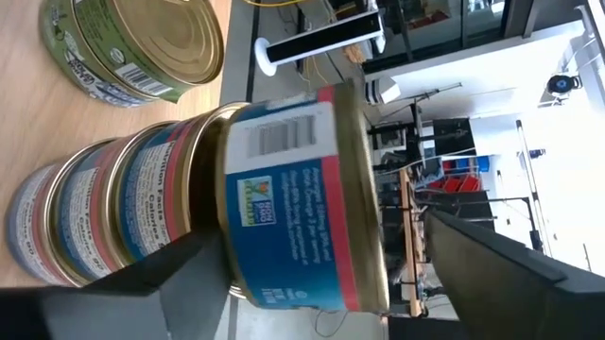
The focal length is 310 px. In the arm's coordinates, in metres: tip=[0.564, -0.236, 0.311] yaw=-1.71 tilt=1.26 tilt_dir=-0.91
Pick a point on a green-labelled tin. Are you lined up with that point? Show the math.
Green-labelled tin: at (80, 65)
Where the gripper would land if lowered straight down: (68, 247)
Offset right in the image ≈ -0.031 m (measured in the arm's xy plane; from this camera angle, the point appears right of the landing spot)
Offset up in the image ≈ 0.099 m
Image right, in the arm's axes = (cos(yaw), sin(yaw)) = (cos(-1.71), sin(-1.71)) = (-0.139, -0.990)
Image up, in the arm's axes = (-sin(yaw), cos(yaw)) = (0.990, -0.139)
Move = offset right × image right + offset up × image up = -0.031 × (-0.139, -0.990) + 0.099 × (0.990, -0.139) = (0.102, 0.017) m
Goal = tip + move = (0.564, -0.236) + (0.102, 0.017) = (0.666, -0.219) m
Length of the move = √(0.102² + 0.017²) = 0.103 m
Lined up (within 0.02 m)? 0.103 ≥ 0.02, so no
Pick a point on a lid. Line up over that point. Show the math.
Lid: at (173, 27)
Where the gripper would land if lowered straight down: (68, 247)
Offset right in the image ≈ -0.012 m (measured in the arm's xy plane; from this camera angle, the point appears right of the landing spot)
Offset up in the image ≈ 0.127 m
Image right, in the arm's axes = (cos(yaw), sin(yaw)) = (cos(-1.71), sin(-1.71)) = (-0.139, -0.990)
Image up, in the arm's axes = (-sin(yaw), cos(yaw)) = (0.990, -0.139)
Move = offset right × image right + offset up × image up = -0.012 × (-0.139, -0.990) + 0.127 × (0.990, -0.139) = (0.127, -0.006) m
Goal = tip + move = (0.564, -0.236) + (0.127, -0.006) = (0.691, -0.242) m
Length of the move = √(0.127² + (-0.006)²) = 0.127 m
Lined up before moving (within 0.02 m)? 0.127 ≥ 0.02, so no
